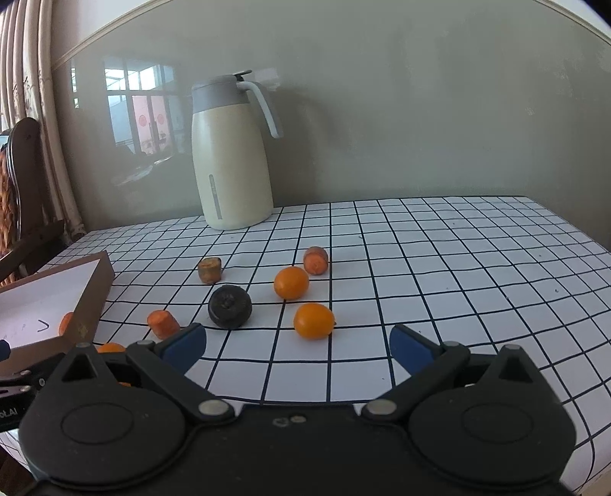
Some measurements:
1. Point x=117, y=130 — depth? (Unit: cm) No need to be exact. Leave out the unit.
55
2. At what distance from the camera does point x=242, y=252 appear? (Unit: cm) No need to be exact. Leave out the unit.
41
3. Compare the depth of point x=380, y=182 and point x=128, y=301; which is closer to the camera?
point x=128, y=301
4. Compare the depth of point x=535, y=303 and point x=480, y=92. Which is farther?
point x=480, y=92
